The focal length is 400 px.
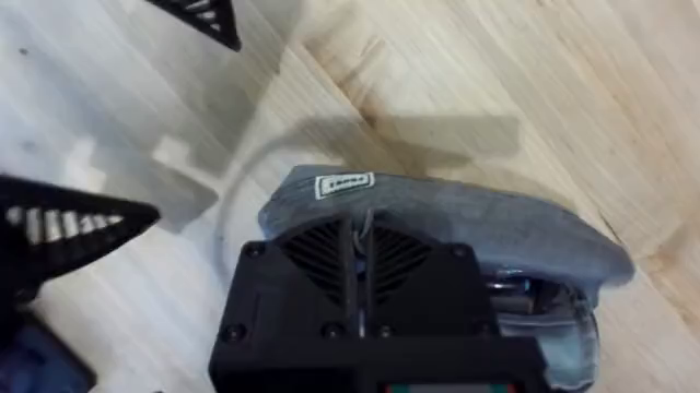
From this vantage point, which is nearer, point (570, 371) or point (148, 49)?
point (570, 371)

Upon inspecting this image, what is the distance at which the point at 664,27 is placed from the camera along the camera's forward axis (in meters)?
0.282

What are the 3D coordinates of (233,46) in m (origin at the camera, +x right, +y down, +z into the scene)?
(-0.060, -0.072, 0.198)

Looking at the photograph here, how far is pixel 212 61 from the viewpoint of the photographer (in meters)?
0.282

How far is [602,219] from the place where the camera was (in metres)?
0.300

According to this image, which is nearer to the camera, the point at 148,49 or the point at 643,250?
the point at 148,49

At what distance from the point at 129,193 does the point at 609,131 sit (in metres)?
0.355

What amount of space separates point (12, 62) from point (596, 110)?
0.417m

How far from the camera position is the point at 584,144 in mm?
292

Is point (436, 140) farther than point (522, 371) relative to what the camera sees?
Yes

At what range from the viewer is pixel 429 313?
0.121m

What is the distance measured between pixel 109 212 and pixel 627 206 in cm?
33.8

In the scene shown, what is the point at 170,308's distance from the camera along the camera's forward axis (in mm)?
307

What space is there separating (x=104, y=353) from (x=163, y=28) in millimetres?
250

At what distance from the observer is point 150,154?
0.955ft

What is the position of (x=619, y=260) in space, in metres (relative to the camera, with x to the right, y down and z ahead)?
(0.164, 0.043, 0.248)

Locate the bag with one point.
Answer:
(492, 235)

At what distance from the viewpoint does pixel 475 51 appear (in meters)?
0.283
